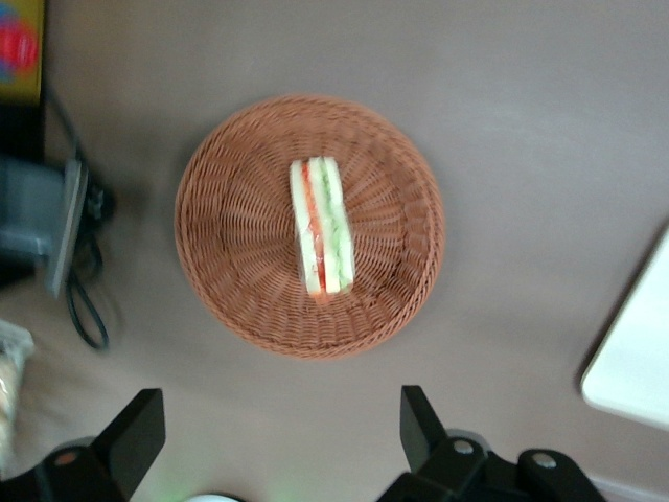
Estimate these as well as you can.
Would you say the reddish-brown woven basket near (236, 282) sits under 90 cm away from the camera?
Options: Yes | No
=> Yes
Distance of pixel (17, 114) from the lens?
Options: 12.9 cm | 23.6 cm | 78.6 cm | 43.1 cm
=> 43.1 cm
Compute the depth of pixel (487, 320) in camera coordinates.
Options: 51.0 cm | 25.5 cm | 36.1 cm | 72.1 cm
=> 51.0 cm
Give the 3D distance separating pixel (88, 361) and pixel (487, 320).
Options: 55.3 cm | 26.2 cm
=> 55.3 cm
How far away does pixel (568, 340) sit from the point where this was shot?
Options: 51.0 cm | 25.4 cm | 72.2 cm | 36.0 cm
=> 51.0 cm
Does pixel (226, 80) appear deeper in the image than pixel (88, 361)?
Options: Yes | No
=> No
